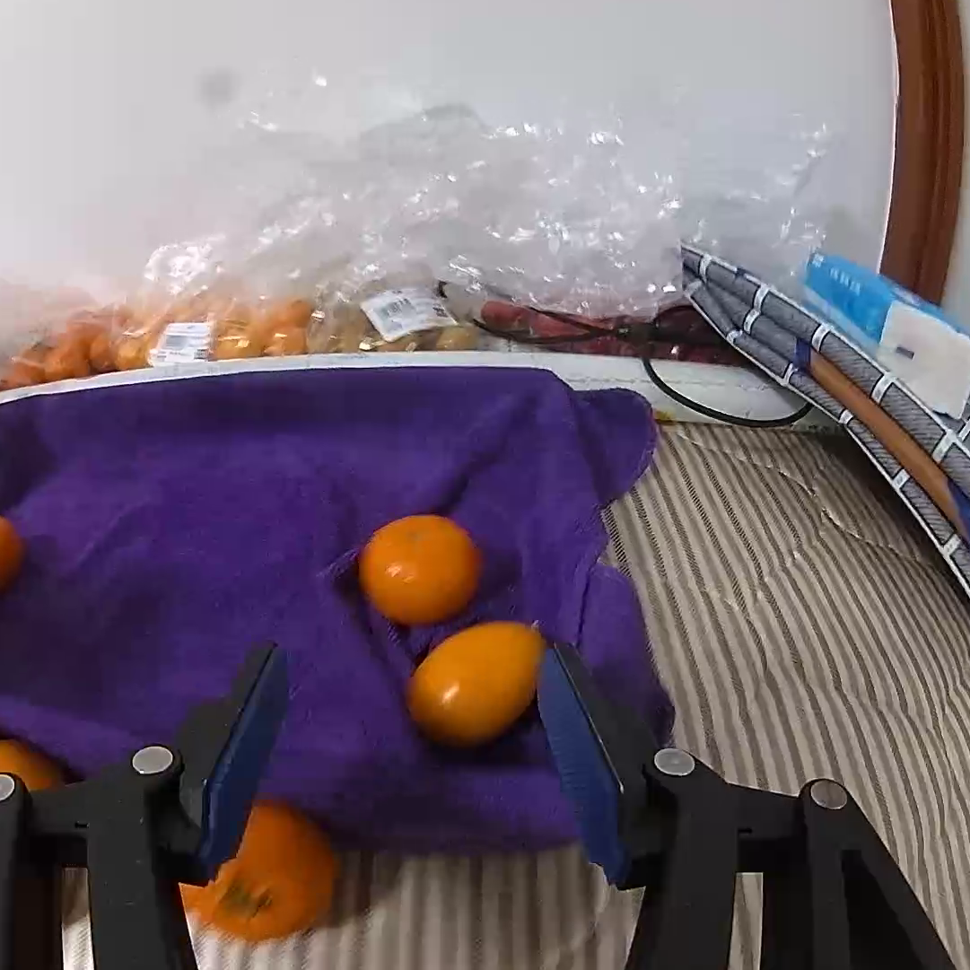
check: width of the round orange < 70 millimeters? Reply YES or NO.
YES
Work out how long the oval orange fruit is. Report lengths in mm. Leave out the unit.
44
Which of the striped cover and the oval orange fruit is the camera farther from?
striped cover
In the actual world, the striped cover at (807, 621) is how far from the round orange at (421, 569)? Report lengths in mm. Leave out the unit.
161
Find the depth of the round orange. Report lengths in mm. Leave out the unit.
179
